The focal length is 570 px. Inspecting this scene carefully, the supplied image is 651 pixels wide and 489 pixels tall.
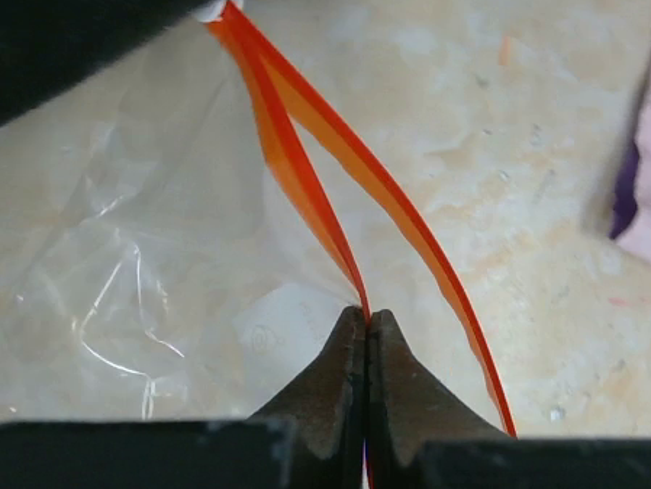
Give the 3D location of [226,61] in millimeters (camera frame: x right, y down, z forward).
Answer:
(-44, -81, 257)

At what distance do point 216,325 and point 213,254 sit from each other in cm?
3.4

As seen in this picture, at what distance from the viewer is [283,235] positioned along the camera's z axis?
26.9 centimetres

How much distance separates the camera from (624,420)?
0.294 metres

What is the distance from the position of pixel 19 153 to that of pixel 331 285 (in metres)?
0.149

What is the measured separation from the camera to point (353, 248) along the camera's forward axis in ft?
0.892

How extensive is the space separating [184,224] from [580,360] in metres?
0.212

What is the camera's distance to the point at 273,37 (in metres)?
0.257

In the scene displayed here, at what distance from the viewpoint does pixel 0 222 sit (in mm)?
258

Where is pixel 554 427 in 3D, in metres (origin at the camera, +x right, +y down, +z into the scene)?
(0.122, 0.097, 0.291)

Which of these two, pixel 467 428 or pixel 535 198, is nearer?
pixel 467 428

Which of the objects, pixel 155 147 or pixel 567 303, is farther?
pixel 567 303

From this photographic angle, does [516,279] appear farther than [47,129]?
Yes

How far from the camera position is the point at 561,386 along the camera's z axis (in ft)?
0.947

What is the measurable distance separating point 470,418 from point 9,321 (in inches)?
9.63

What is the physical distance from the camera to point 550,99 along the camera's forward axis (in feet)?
0.886

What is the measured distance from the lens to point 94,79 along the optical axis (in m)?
0.254
